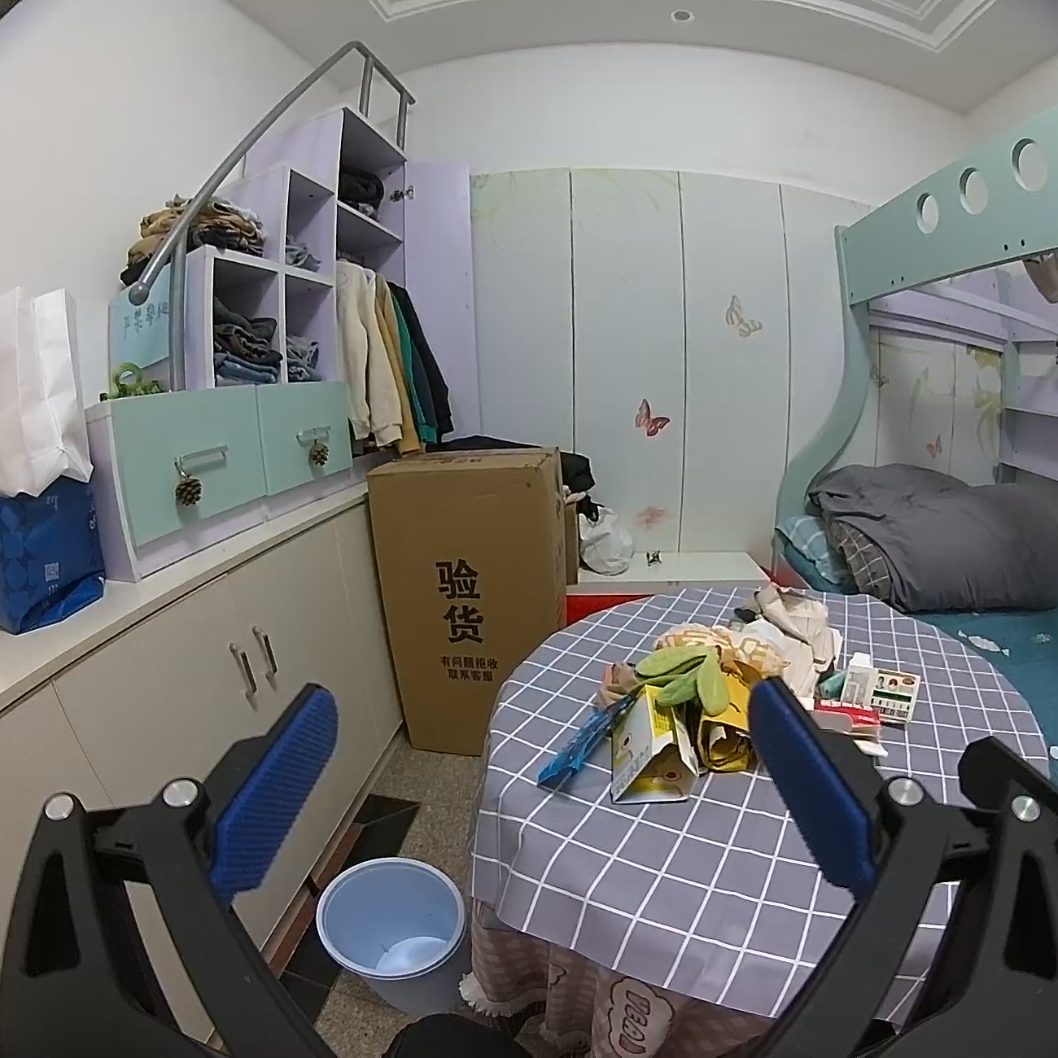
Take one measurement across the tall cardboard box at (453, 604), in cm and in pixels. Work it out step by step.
True span ≈ 46.8 cm
Opposite edges: (385, 611), (564, 595)
Apparent span = sqrt((564 - 385)^2 + (611 - 595)^2) = 180 px
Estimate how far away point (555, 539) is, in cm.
122.1
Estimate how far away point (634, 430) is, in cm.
175.0
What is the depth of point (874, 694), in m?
0.370
